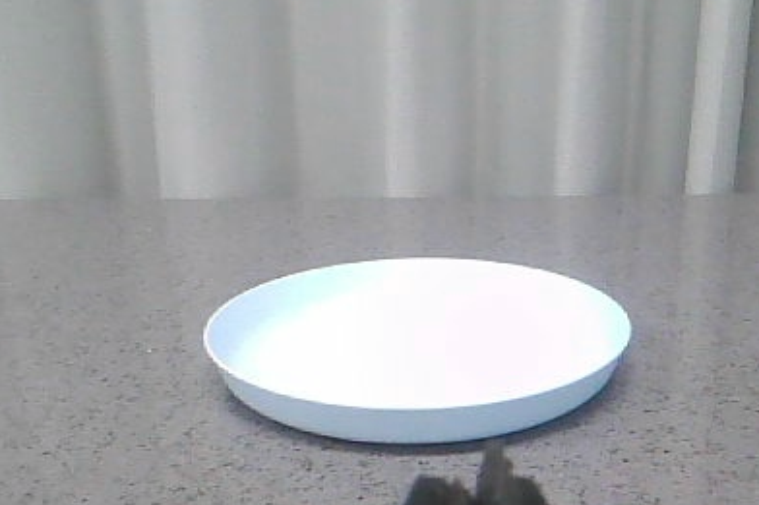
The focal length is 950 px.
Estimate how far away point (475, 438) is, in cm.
35.1
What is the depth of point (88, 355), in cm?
43.1
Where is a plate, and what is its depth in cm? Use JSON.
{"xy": [392, 351], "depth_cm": 43.4}
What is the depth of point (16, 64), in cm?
68.8
